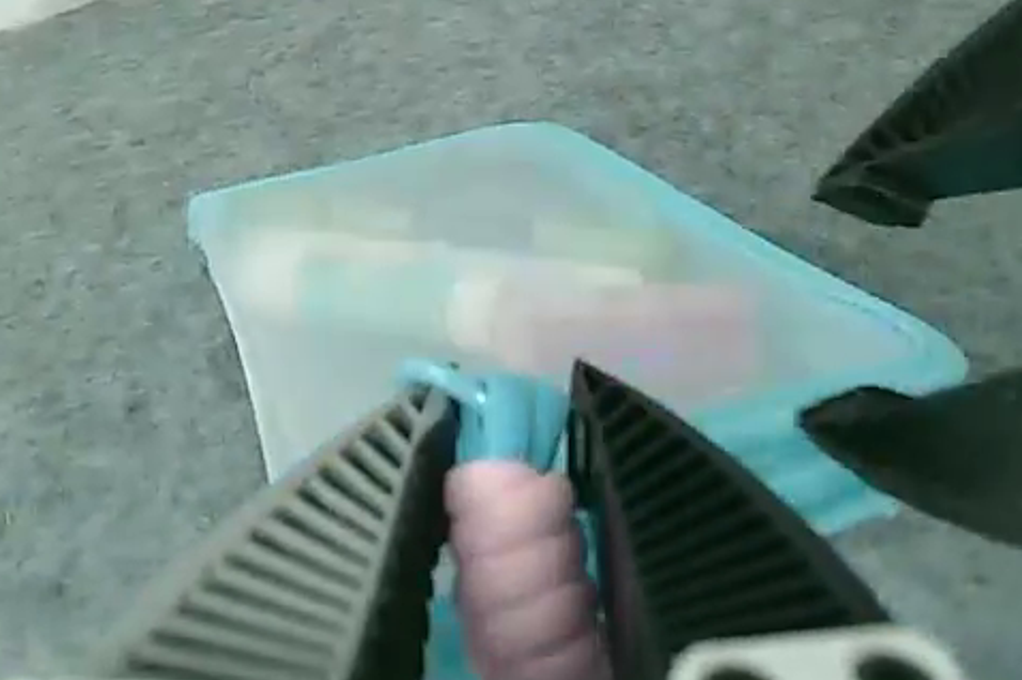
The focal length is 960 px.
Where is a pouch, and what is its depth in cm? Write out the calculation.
Position in the image: (529, 251)
Endpoints: (214, 280), (962, 355)
Span in the image = √((962 − 214)² + (355 − 280)²) = 752 px
Real span ≈ 22.7 cm
Depth = focal length × real span / span in the image = 960 × 22.7 / 752 = 29.0 cm
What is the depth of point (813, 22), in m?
0.378
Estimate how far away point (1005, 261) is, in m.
0.291
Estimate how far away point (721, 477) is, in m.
0.101
